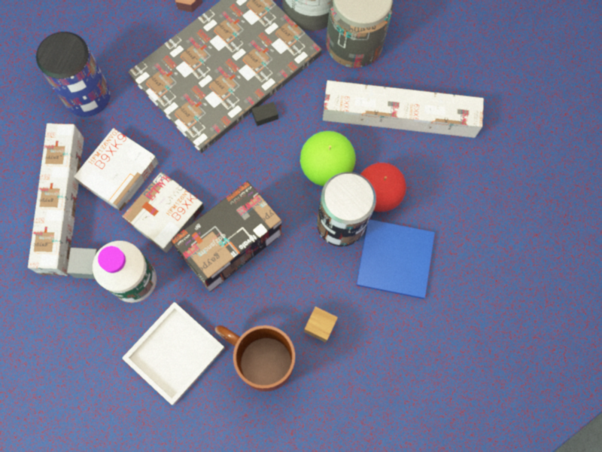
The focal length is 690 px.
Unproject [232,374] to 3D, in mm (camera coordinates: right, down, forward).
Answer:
(-88, 190, 892)

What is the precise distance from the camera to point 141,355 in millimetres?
892

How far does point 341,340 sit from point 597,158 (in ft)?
1.474

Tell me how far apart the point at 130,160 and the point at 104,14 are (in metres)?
0.248

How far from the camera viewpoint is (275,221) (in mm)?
869

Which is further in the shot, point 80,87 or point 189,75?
point 189,75

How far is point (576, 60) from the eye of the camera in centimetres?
102.5

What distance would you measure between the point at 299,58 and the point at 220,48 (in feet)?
0.375

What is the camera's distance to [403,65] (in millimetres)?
1015

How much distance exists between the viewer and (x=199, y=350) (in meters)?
0.896

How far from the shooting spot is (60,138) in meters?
0.921

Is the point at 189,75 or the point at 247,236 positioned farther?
the point at 189,75

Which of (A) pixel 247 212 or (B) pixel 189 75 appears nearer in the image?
(A) pixel 247 212

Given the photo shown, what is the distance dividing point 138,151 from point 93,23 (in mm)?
229

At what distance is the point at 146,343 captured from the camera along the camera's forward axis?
89.6 cm

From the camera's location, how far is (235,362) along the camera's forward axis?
787mm

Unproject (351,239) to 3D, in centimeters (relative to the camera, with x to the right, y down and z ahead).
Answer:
(6.6, 1.7, 90.3)

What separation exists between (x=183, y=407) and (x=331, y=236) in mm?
288

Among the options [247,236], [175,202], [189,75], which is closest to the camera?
[247,236]

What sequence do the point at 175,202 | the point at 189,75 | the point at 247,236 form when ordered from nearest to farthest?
the point at 247,236, the point at 175,202, the point at 189,75

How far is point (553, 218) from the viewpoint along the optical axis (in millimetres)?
959

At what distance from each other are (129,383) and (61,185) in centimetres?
27.1

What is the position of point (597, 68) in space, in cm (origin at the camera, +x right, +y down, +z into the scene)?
(43.7, -23.2, 102.3)
